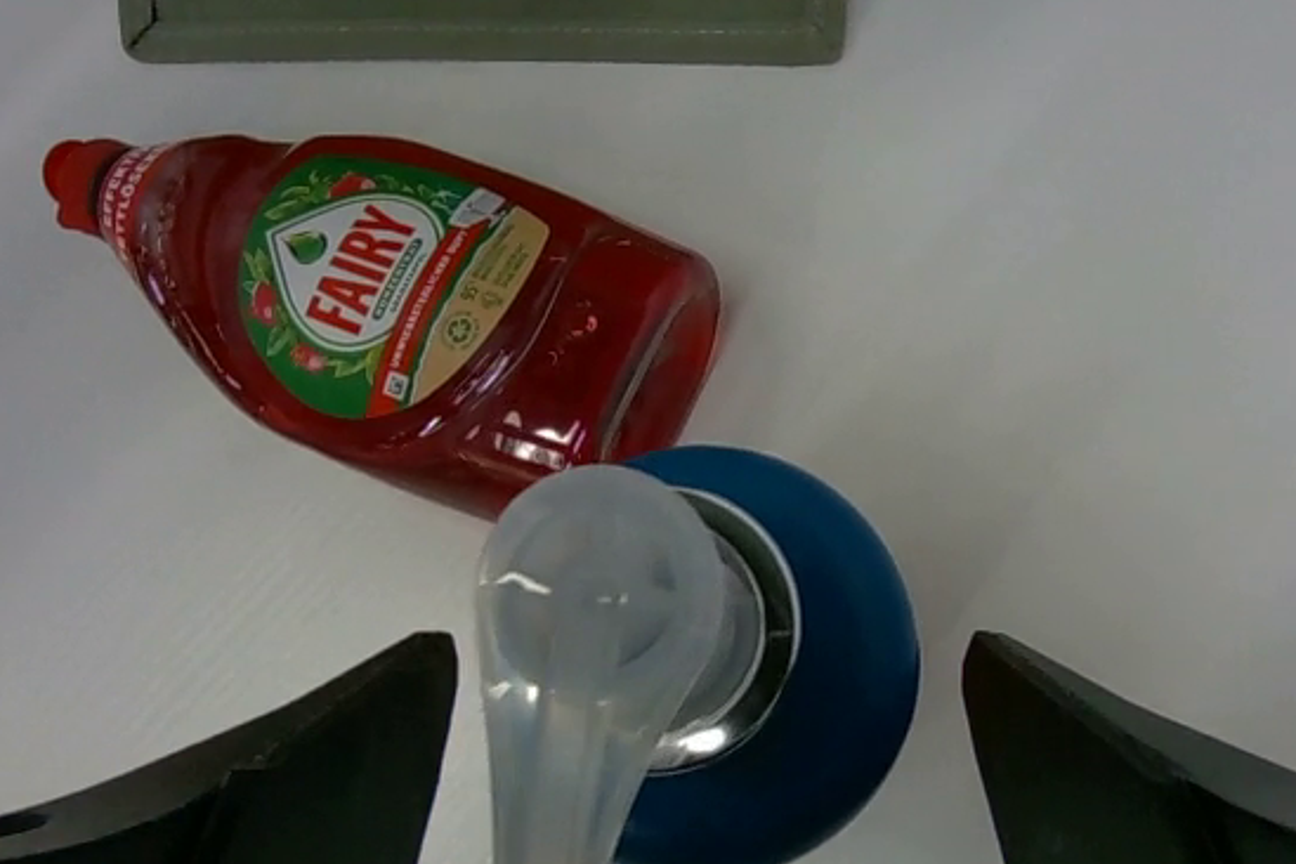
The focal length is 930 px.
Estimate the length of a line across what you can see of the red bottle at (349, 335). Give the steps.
Actual span ≈ 8.8 cm
Edges: (309, 445), (421, 146)
Apparent span = √((421 − 309)² + (445 − 146)²) = 319 px
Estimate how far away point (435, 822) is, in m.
0.248
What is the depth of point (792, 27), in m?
0.285
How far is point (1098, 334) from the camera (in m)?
0.256
